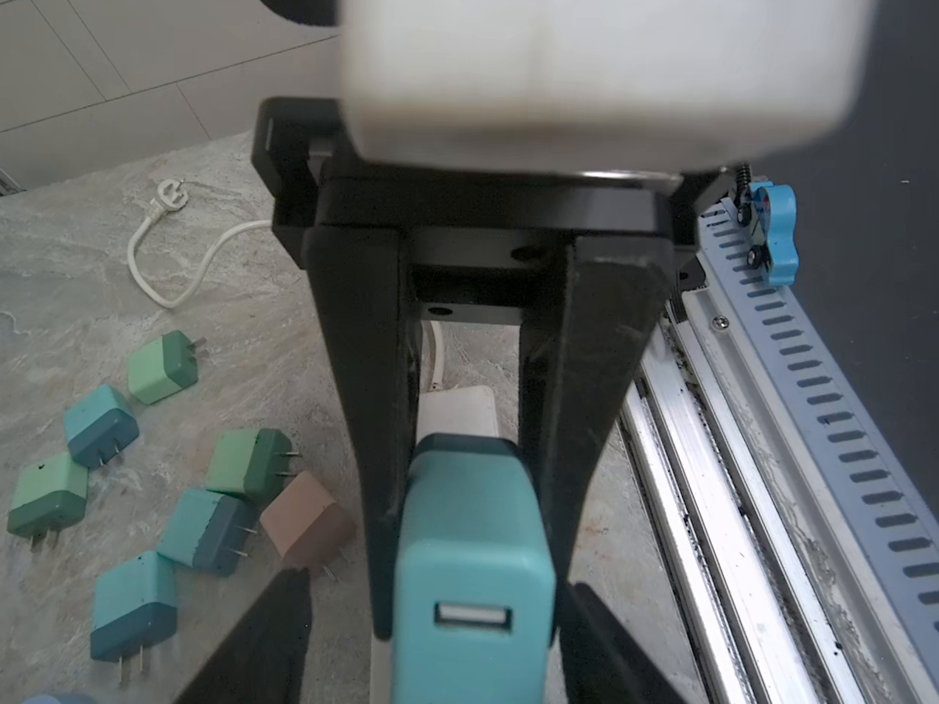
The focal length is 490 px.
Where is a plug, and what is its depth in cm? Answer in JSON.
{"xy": [101, 429], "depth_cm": 37.4}
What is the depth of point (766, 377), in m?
0.31
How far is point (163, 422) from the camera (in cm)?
39.8
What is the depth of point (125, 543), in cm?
34.7
